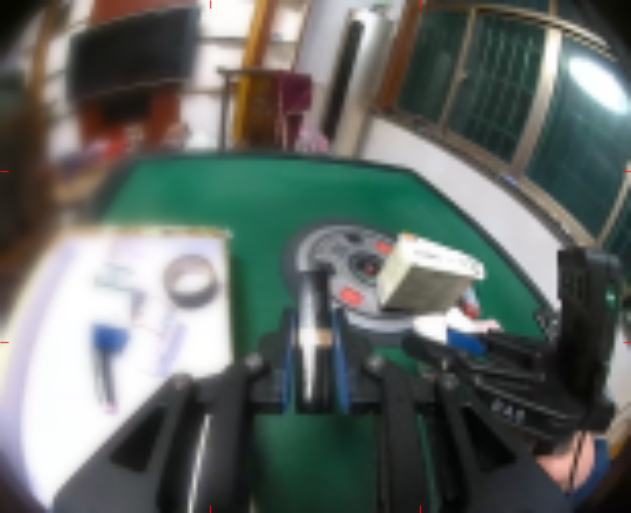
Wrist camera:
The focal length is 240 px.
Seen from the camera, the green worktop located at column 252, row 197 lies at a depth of 39.1cm.
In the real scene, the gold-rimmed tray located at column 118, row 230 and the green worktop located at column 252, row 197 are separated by 22.7cm, point to point.
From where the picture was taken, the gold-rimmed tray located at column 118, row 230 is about 21.2cm away.
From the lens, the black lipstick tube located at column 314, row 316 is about 11.3cm away.
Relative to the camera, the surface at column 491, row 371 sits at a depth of 11.1cm.
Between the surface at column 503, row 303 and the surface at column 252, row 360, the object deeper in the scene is the surface at column 503, row 303.
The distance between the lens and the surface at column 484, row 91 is 97.3cm.
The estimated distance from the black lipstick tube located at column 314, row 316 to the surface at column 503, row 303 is 40.8cm.
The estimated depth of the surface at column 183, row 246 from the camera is 23.4cm.
